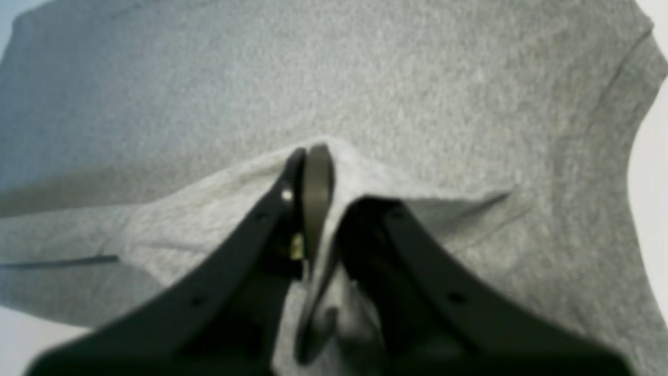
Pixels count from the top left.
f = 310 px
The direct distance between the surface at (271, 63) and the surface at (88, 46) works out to 267 mm.
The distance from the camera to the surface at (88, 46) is 359 mm.
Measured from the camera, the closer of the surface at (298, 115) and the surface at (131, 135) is the surface at (298, 115).
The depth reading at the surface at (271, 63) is 252 mm.
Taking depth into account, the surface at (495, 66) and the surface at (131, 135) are 303 mm apart.
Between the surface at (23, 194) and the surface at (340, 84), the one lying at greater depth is the surface at (23, 194).
